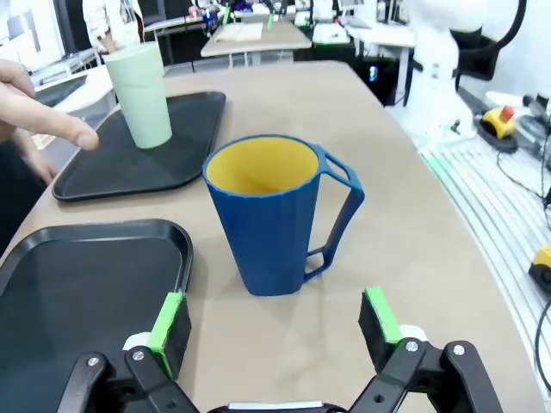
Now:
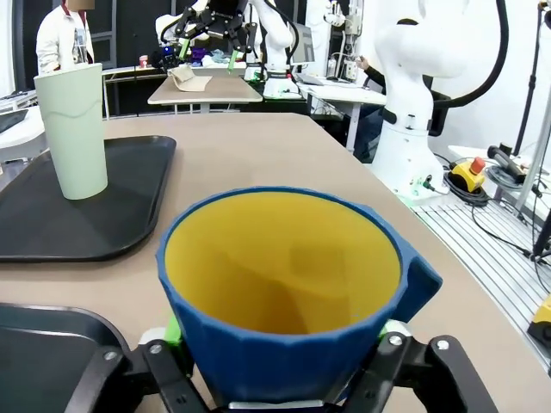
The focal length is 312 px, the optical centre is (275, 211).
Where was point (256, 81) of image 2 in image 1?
[305, 26]
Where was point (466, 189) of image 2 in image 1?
[495, 135]
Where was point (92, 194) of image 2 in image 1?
[160, 143]
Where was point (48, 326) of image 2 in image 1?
[134, 233]
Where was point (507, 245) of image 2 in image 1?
[527, 192]
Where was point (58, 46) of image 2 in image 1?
[105, 9]
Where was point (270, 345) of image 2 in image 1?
[244, 202]
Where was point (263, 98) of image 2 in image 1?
[312, 44]
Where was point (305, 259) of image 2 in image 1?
[288, 176]
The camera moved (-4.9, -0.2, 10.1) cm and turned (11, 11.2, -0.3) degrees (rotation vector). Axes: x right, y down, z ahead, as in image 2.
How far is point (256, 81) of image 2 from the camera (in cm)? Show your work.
Match in image 1: (305, 26)
Lens distortion: too large to triangulate
Depth by eye: about 213.5 cm
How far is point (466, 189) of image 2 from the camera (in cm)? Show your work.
Match in image 1: (495, 135)
Lens distortion: too large to triangulate
Depth by eye: about 76.1 cm
